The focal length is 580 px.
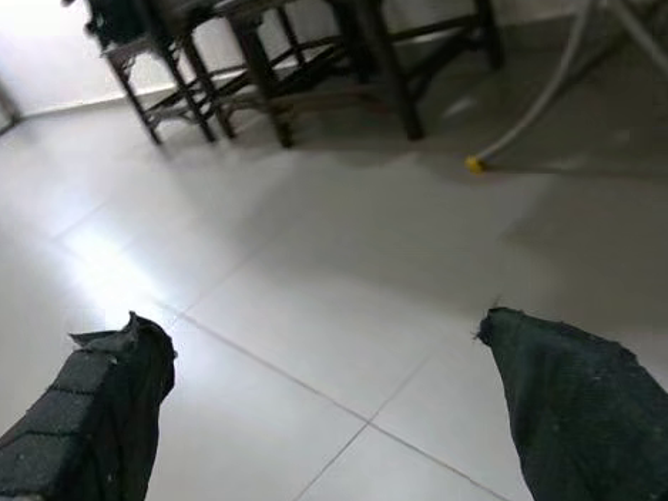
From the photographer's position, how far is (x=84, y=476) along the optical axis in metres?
0.063

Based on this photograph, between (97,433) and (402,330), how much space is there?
2.691 feet

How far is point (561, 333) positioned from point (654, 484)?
0.026m

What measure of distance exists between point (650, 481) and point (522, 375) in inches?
1.11

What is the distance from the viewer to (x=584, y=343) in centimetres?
8.2

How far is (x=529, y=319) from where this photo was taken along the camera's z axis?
0.096m

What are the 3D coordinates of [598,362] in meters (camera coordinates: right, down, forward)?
(0.034, 0.015, 0.077)

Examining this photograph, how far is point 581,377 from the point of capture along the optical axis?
0.078 meters

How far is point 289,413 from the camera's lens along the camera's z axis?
815 mm

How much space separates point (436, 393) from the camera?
760mm

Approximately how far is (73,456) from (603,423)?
64 mm

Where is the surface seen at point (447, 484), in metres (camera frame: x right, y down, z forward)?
(0.127, 0.263, 0.649)

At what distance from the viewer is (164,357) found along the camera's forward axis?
0.098m

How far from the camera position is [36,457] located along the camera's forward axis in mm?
61

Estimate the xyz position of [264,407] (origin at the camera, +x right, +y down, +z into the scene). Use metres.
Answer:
(-0.103, 0.232, 0.840)

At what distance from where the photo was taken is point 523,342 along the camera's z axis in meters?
0.092
